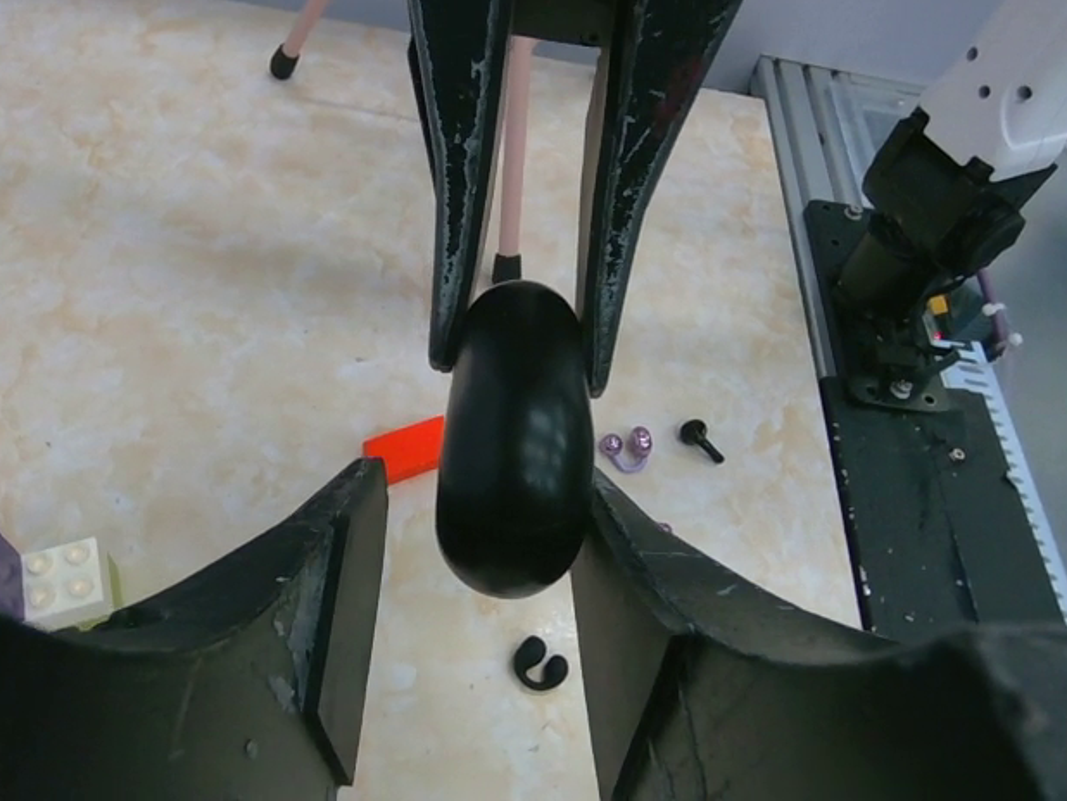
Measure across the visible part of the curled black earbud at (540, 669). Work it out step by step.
True size ≈ 2.7 cm
Edge pixels: (516, 649), (559, 684)
Size in pixels = √((559 - 516)² + (684 - 649)²) = 55 px
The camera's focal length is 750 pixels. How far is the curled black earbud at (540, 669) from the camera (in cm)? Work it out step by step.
Depth = focal length × true size / size in pixels = 750 × 2.7 / 55 = 36.8 cm
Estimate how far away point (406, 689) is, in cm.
36.0
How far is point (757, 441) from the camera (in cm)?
47.0
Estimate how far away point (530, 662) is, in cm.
36.7
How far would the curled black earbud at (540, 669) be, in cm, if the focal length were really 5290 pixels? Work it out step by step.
Depth = focal length × true size / size in pixels = 5290 × 2.7 / 55 = 259.7 cm
